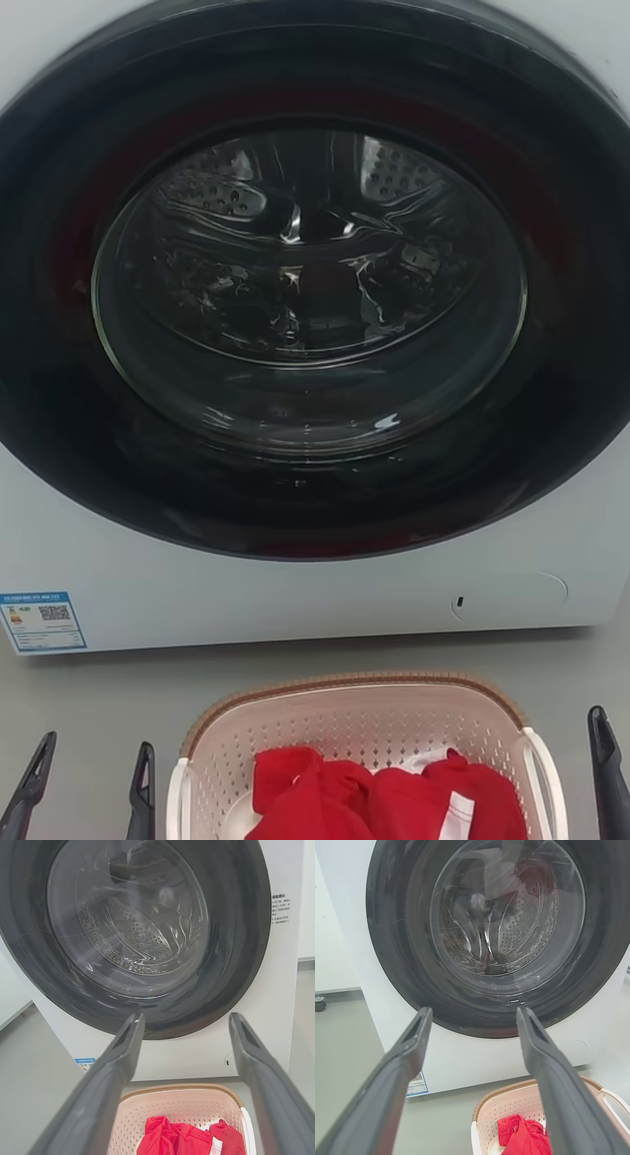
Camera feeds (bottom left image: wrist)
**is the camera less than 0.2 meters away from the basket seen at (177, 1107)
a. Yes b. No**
b

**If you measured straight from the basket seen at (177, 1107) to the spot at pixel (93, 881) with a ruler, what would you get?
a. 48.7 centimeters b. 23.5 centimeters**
a

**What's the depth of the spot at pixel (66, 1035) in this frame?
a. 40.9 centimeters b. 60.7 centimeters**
b

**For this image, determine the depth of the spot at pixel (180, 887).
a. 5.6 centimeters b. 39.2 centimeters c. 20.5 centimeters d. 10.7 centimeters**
b

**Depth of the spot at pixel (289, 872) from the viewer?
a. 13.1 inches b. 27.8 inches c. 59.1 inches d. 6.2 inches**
a

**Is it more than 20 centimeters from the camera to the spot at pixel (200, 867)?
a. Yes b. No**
a

